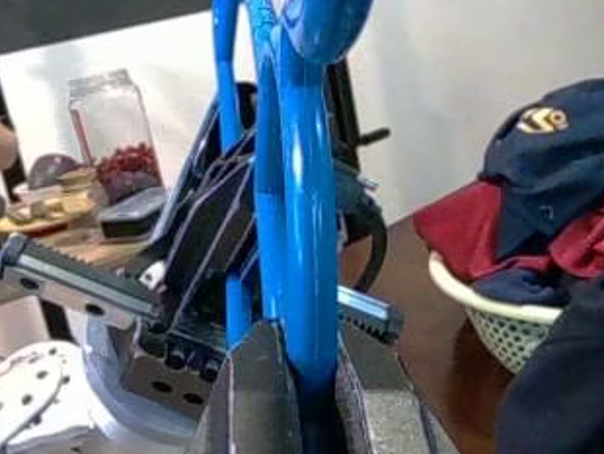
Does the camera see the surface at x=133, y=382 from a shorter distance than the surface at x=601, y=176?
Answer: Yes
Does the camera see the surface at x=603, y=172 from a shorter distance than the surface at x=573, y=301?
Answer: No
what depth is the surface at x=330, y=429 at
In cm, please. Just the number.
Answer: 8.8
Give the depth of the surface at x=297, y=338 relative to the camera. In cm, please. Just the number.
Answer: 8.9
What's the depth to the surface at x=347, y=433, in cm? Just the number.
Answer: 8.1
